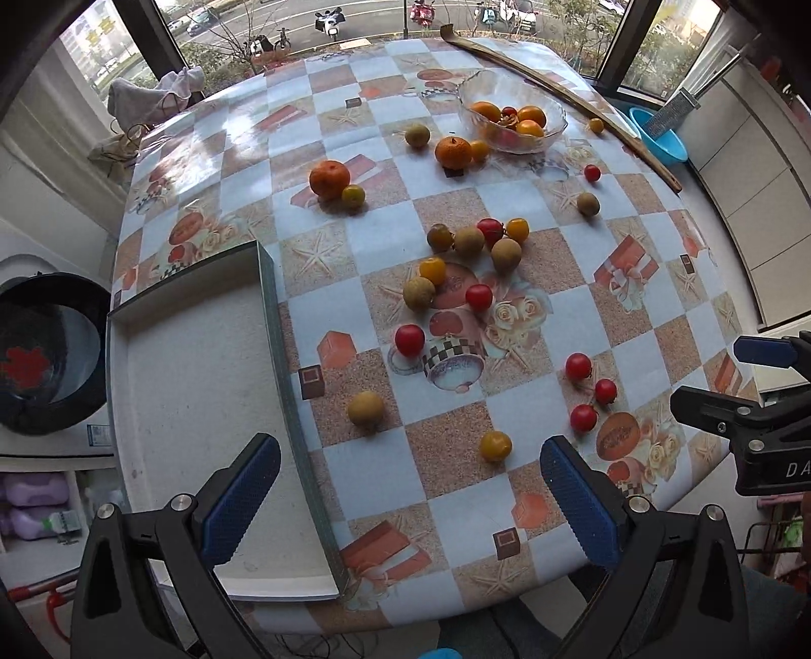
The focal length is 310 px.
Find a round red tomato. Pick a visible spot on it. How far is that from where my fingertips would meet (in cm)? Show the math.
Where the fingertips would meet: pixel (408, 427), depth ≈ 13.1 cm
Round red tomato: pixel (409, 339), depth ≈ 23.0 cm
Ahead = object depth − fingertip depth = 23.0 − 13.1 = 9.9 cm
Right of the fingertips ≈ 0.1 cm
Down from the fingertips ≈ -3.9 cm
Straight-line distance = √(ahead² + right² + down²) = √(9.9² + 0.1² + (-3.9)²) = 10.6 cm
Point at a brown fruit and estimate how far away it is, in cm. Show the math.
Position in the image: (418, 291)
Edges: (406, 305), (430, 281)
Size in the image = √((430 − 406)² + (305 − 281)²) = 34 px
True size ≈ 2.6 cm
Distance = focal length × true size / size in the image = 310 × 2.6 / 34 = 23.7 cm
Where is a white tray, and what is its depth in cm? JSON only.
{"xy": [195, 376], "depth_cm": 23.7}
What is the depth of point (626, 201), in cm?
27.9
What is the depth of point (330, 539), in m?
0.199
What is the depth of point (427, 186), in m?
0.279
